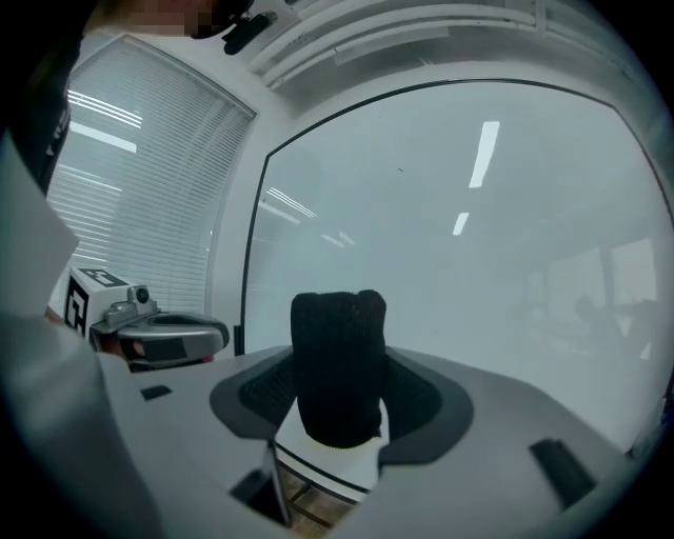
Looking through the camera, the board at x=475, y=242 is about 17.3 cm away.
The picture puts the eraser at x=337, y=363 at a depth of 7.6 cm.
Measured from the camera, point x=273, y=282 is 35.0 cm away.
